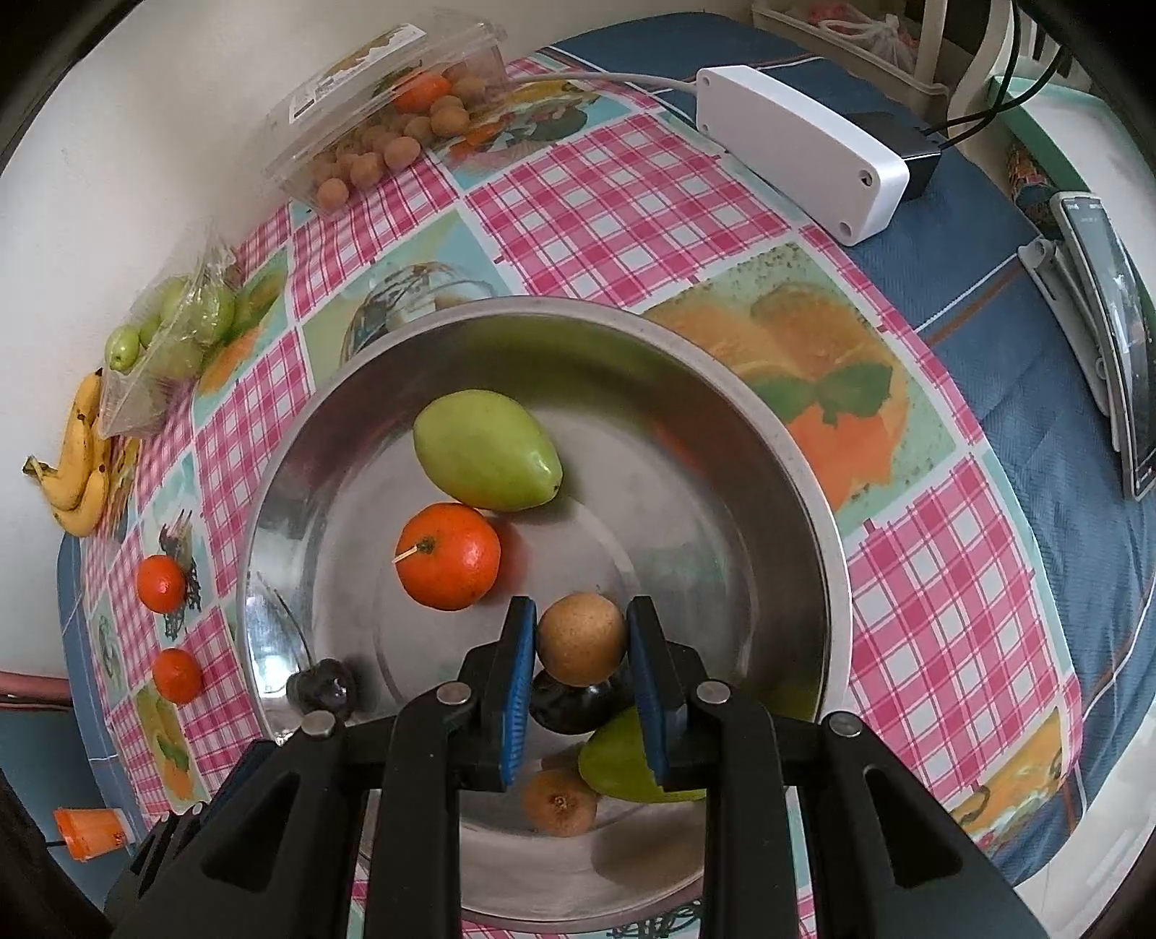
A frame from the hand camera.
- In this image, is the orange seen at (451, 549) narrower than 20 millimeters? True or false?
- False.
- distance from camera to the large green fruit seen at (479, 445)?
- 135 millimeters.
- Where along the depth axis is the small brown fruit seen at (560, 803), counting from the camera?
- 118 millimeters.
